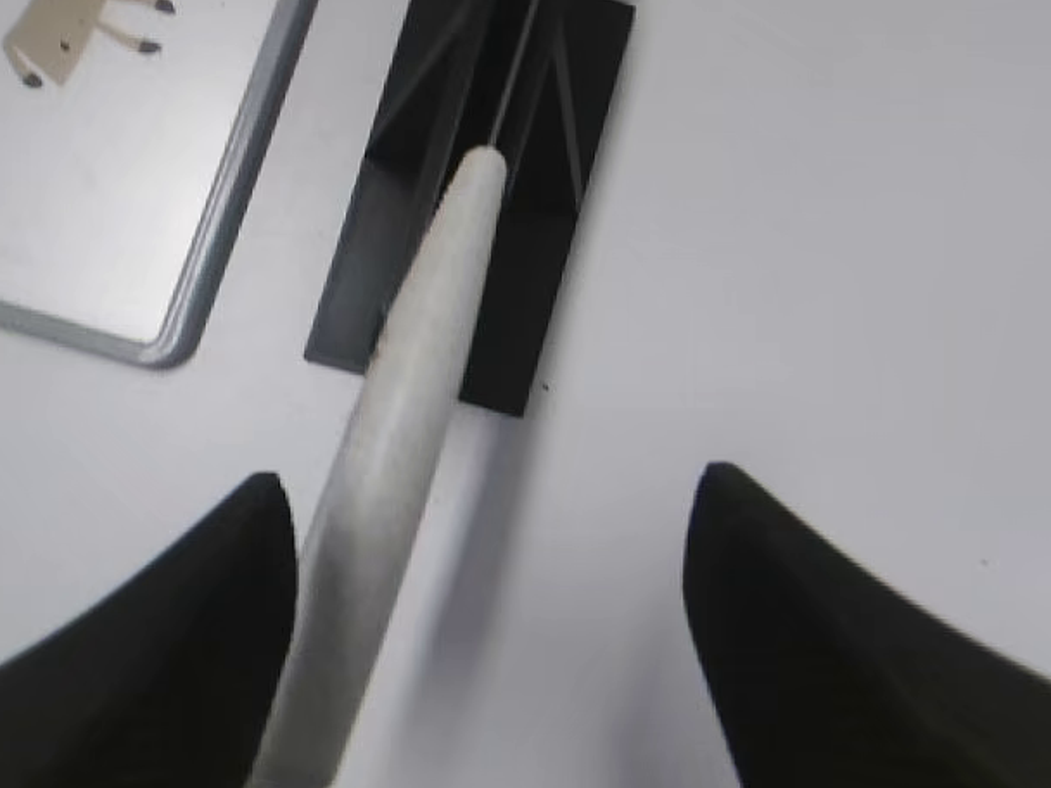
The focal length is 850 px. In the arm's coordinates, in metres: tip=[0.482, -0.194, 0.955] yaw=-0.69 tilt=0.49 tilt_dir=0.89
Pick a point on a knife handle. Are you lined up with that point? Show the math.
Knife handle: at (389, 498)
Spot straight below the gripper: (488, 466)
Gap right in the image ~ -0.018 m
Gap up in the image ~ 0.002 m
Image right, in the arm's axes = (cos(yaw), sin(yaw)) = (cos(-0.69), sin(-0.69)) = (0.771, -0.637)
Image up, in the arm's axes = (-sin(yaw), cos(yaw)) = (0.637, 0.771)
Move = gap right * image right + gap up * image up = -0.018 * (0.771, -0.637) + 0.002 * (0.637, 0.771) = (-0.013, 0.013) m
Goal = tip + move = (0.482, -0.194) + (-0.013, 0.013) = (0.469, -0.181) m
Distance to move = sqrt((-0.013)**2 + 0.013**2) = 0.018 m
Lined up (within 0.02 m)? 0.018 < 0.02, so yes
